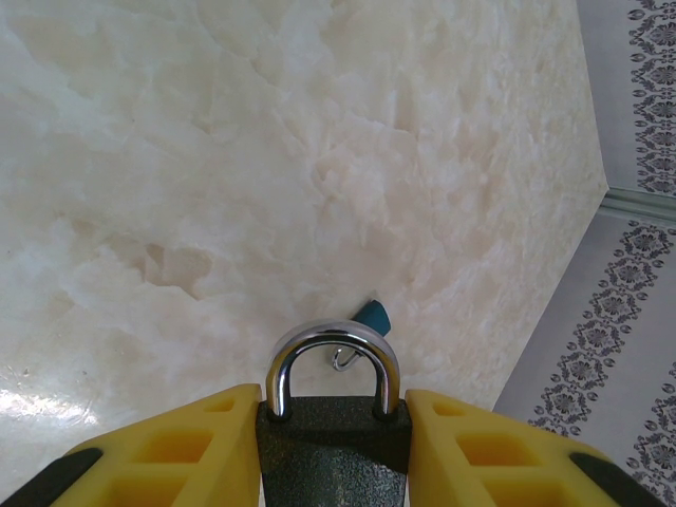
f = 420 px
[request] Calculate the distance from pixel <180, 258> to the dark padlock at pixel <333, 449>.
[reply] Somewhere around 17.1 centimeters.
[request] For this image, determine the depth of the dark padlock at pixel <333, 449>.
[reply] Somewhere near 8.5 centimeters.
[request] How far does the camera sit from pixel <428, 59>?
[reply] Its depth is about 30.9 centimeters.
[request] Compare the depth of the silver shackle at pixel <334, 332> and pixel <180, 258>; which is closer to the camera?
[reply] The silver shackle at pixel <334, 332> is in front.
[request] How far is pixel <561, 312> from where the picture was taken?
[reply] Estimated at 71.4 centimeters.
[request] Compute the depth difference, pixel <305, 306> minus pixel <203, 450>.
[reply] Around 23.3 centimeters deeper.
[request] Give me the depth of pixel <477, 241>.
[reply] It's roughly 44.7 centimeters from the lens.
